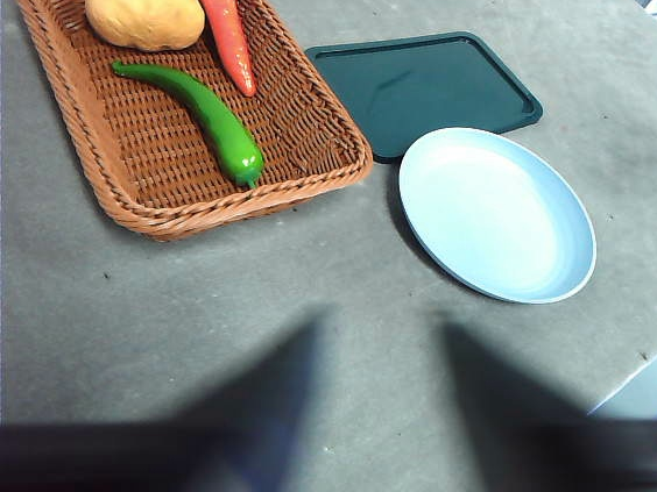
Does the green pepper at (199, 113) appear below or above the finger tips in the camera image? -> above
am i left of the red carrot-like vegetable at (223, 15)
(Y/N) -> N
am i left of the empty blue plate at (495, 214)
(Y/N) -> Y
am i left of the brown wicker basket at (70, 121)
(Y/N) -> N
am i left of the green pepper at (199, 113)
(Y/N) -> N
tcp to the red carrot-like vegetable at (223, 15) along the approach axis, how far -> 38.4 centimeters
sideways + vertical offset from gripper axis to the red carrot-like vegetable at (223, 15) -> left 13.9 centimeters and up 7.2 centimeters
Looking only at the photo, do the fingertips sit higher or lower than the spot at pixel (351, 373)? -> higher
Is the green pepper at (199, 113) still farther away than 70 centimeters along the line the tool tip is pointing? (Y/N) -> N
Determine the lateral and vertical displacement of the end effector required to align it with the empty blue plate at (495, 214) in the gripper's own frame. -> right 11.1 centimeters and down 10.9 centimeters
